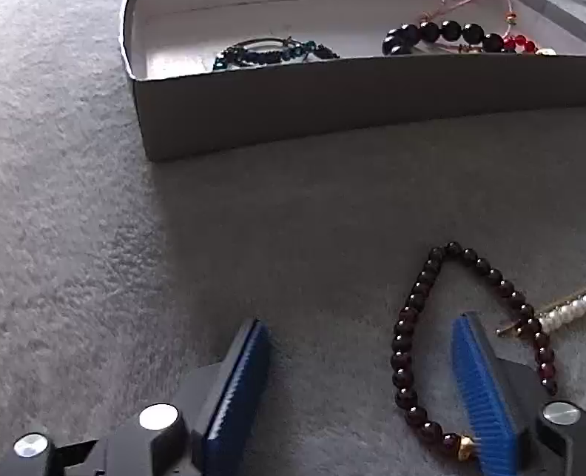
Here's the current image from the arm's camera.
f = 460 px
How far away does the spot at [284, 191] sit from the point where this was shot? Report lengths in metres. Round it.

0.17

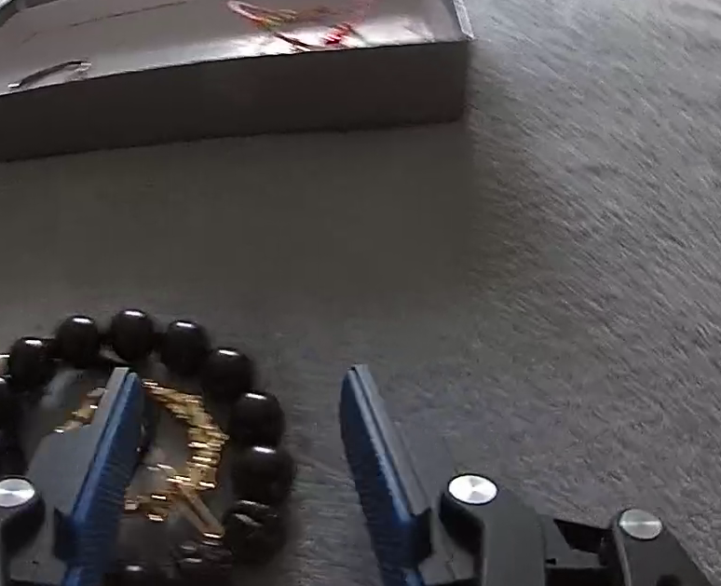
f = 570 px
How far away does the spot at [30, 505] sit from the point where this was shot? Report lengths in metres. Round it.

0.07

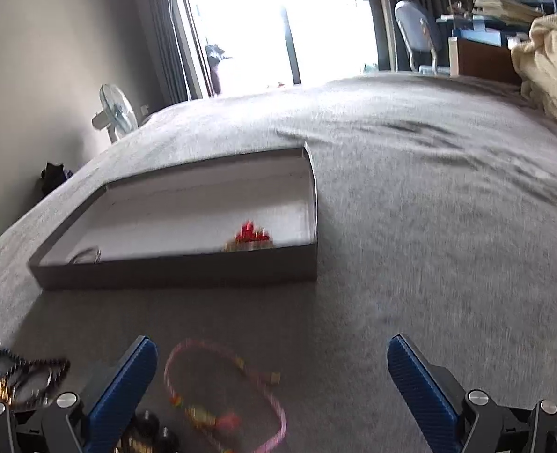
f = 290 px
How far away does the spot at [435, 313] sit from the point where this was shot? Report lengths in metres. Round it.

0.15

